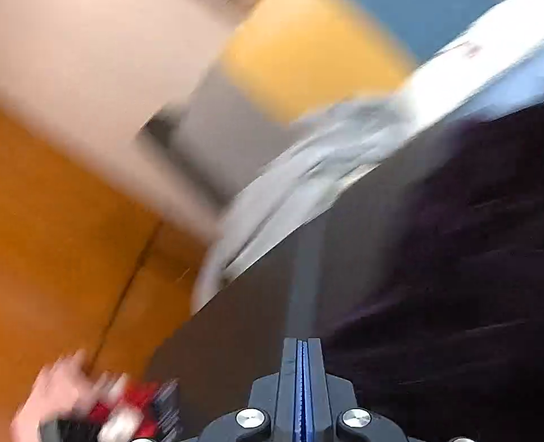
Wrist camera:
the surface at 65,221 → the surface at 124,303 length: 46 centimetres
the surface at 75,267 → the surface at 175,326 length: 50 centimetres
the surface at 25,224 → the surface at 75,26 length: 88 centimetres
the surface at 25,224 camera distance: 121 centimetres
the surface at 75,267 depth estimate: 128 centimetres
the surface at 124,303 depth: 134 centimetres
